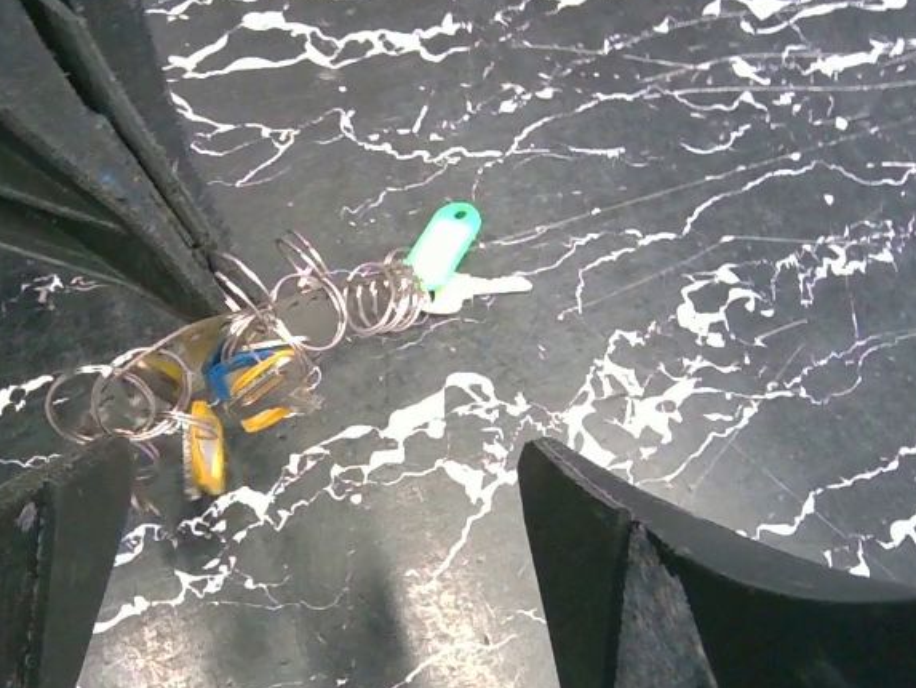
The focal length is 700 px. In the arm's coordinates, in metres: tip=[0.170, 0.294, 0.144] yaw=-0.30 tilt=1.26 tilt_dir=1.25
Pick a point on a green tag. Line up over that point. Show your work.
Green tag: at (440, 248)
Where the gripper would land: (321, 539)
Offset right in the picture ≈ 0.051 m
Offset up in the picture ≈ 0.125 m
Picture right, in the arm's axes = (cos(yaw), sin(yaw)) = (cos(-0.30), sin(-0.30)) = (0.955, -0.296)
Picture up, in the arm's axes = (-sin(yaw), cos(yaw)) = (0.296, 0.955)
Move = offset right × picture right + offset up × picture up = 0.051 × (0.955, -0.296) + 0.125 × (0.296, 0.955) = (0.086, 0.104) m
Goal = tip + move = (0.170, 0.294) + (0.086, 0.104) = (0.256, 0.398) m
Length of the move = √(0.086² + 0.104²) = 0.135 m
Lined up already (within 0.02 m)? 0.135 ≥ 0.02, so no
